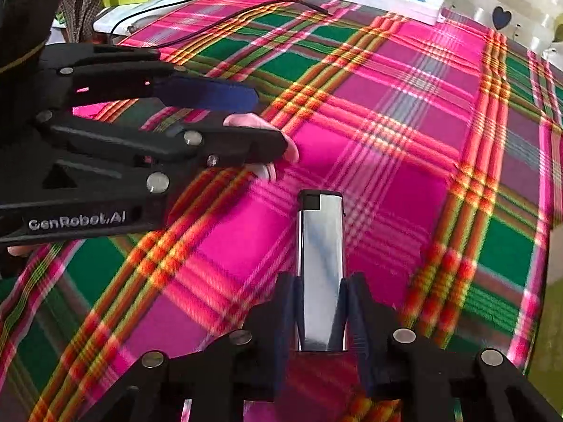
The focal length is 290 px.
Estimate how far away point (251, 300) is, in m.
0.12
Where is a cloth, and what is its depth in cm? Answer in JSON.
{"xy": [447, 139], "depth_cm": 18.0}
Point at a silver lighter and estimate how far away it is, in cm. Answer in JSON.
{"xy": [320, 312], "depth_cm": 11.3}
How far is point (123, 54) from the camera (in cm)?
11.5
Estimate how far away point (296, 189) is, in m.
0.15
